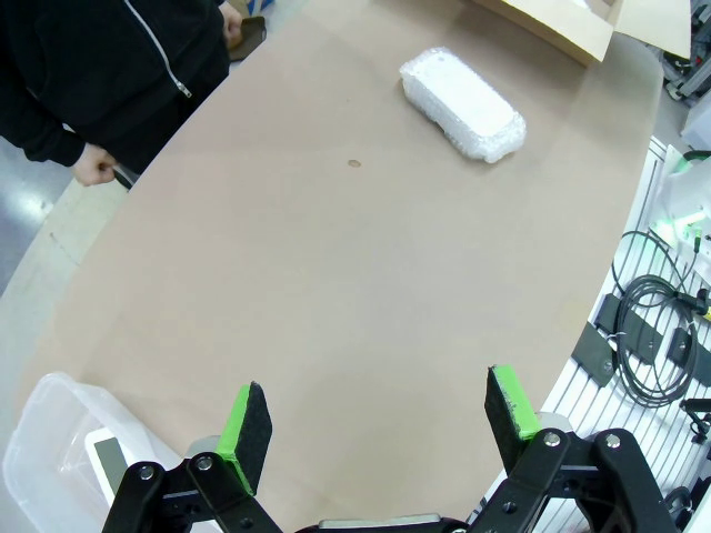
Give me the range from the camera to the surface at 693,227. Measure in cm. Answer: 57.4 centimeters
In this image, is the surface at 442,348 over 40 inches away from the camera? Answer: no
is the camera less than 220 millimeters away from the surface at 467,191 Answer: no
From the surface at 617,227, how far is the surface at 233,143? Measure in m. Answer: 0.538 meters
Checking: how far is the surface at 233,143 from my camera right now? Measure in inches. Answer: 19.7 inches
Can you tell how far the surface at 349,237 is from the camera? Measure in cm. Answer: 47.3 centimeters
